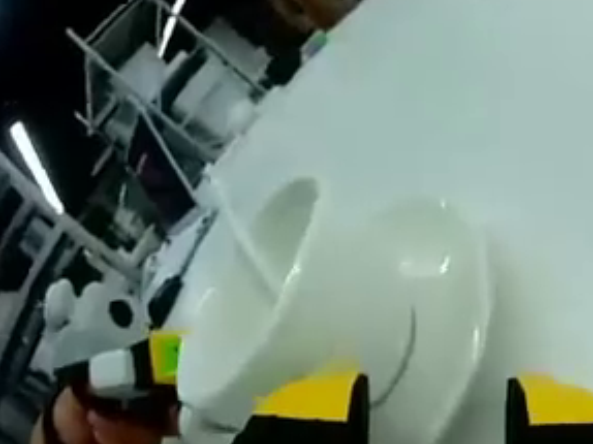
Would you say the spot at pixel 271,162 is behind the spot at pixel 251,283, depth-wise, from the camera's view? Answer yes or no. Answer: yes
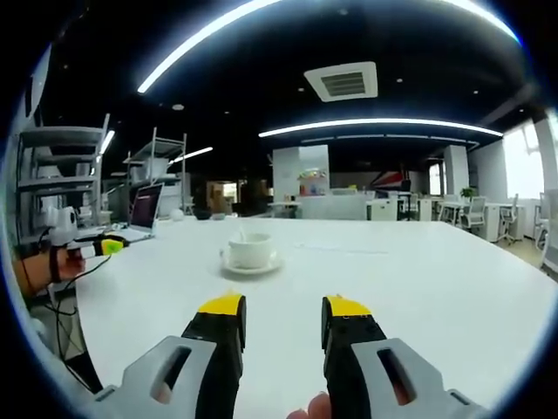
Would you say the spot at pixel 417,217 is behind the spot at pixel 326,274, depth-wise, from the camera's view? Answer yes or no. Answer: yes
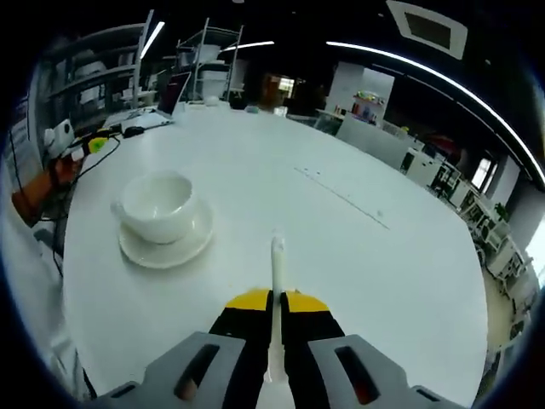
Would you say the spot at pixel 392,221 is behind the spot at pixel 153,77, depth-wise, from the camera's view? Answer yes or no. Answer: no
